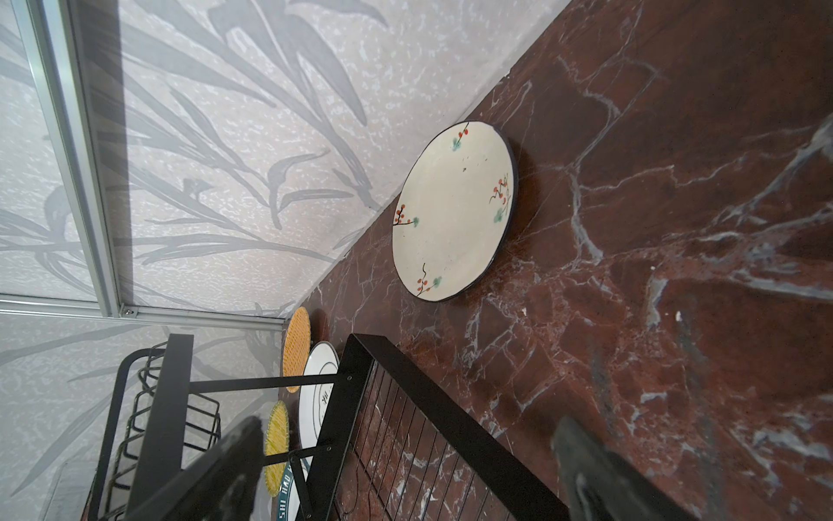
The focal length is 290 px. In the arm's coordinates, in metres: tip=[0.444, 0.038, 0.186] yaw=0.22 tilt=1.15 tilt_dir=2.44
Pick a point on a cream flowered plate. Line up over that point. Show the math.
Cream flowered plate: at (455, 205)
Spot straight below the gripper: (625, 405)
Offset right in the image ≈ -0.126 m
Offset up in the image ≈ 0.194 m
Image right, in the arm's axes = (cos(yaw), sin(yaw)) = (cos(0.22), sin(0.22)) = (0.976, 0.218)
Image up, in the arm's axes = (-sin(yaw), cos(yaw)) = (-0.218, 0.976)
Move = offset right · image right + offset up · image up = -0.126 · (0.976, 0.218) + 0.194 · (-0.218, 0.976) = (-0.165, 0.162) m
Goal = tip + move = (0.444, 0.038) + (-0.165, 0.162) = (0.279, 0.200) m
Distance to move = √((-0.165)² + 0.162²) = 0.231 m
Lined up before the move (within 0.02 m)? 0.231 ≥ 0.02, so no
